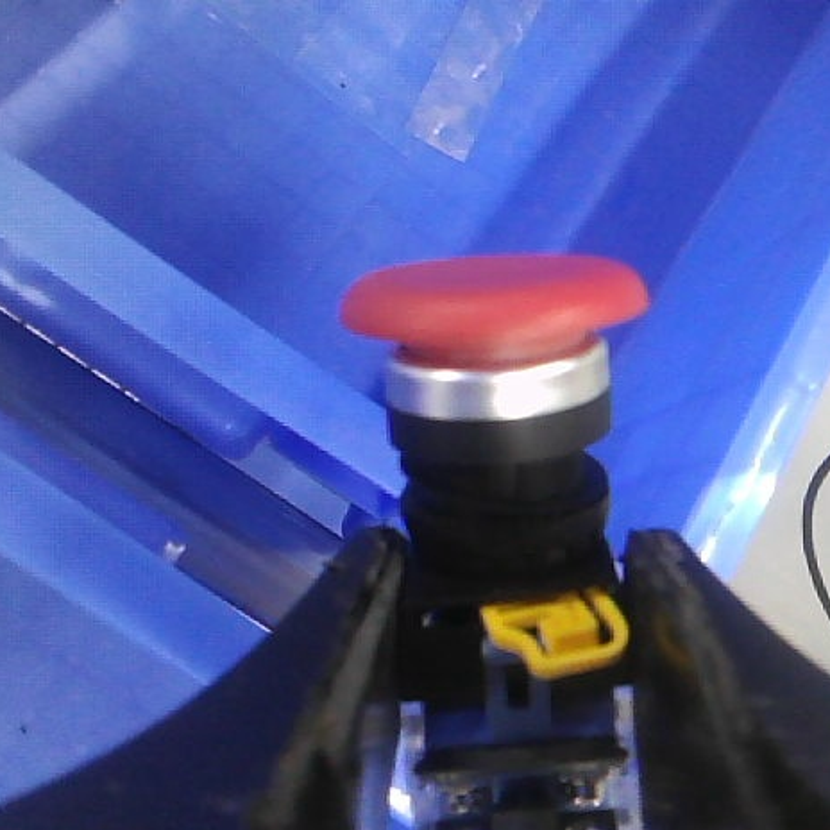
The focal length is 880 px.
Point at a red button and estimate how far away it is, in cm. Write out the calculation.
Location: (469, 312)
Edges: (342, 319), (646, 302)
Size in the image = √((646 − 342)² + (319 − 302)²) = 304 px
Actual size ≈ 4.0 cm
Depth = focal length × actual size ÷ size in the image = 880 × 4.0 ÷ 304 = 11.6 cm
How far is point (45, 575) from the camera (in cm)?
17.8
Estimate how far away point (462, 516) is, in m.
0.114
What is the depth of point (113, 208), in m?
0.366
